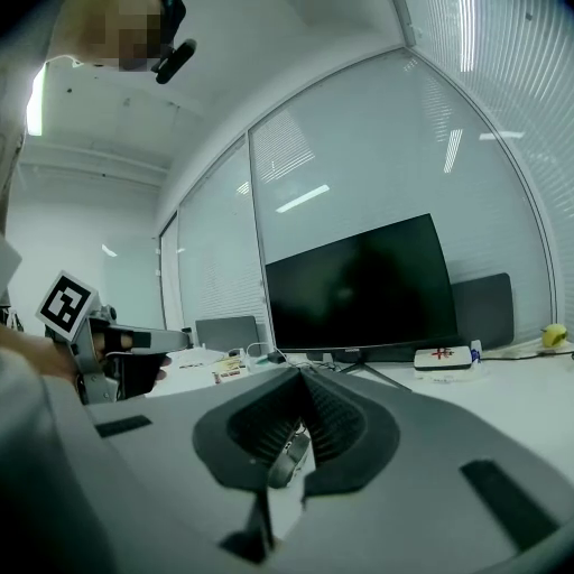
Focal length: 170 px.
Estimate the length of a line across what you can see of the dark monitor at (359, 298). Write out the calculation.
Real span ≈ 34.6 cm
Endpoints: (350, 237), (368, 347)
Span in the image = √((368 - 350)² + (347 - 237)²) = 111 px
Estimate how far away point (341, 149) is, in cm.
66.9
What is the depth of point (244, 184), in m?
1.022
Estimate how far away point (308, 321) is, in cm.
58.4
